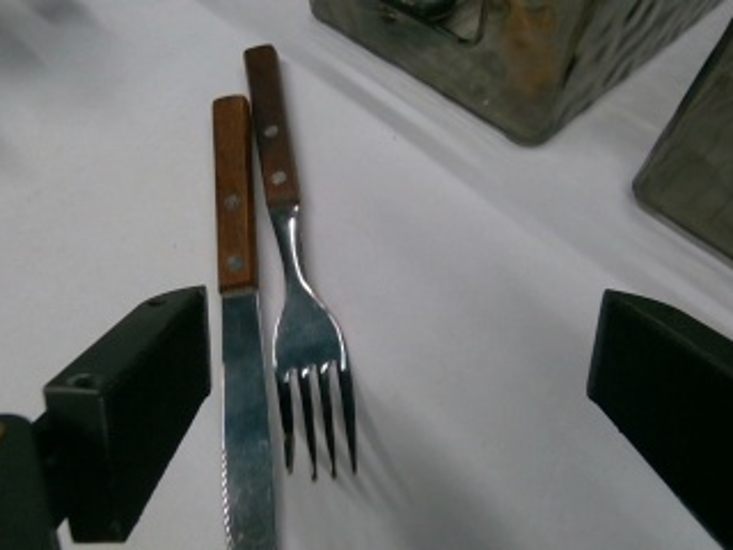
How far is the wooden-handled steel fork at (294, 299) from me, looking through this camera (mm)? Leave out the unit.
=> 174
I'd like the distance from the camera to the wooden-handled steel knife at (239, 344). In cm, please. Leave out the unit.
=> 16.5
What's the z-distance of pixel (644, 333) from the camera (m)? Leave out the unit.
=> 0.084
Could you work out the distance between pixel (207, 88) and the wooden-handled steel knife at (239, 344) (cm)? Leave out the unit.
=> 14.1
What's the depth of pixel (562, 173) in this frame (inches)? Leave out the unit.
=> 7.8
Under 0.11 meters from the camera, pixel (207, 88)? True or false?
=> False
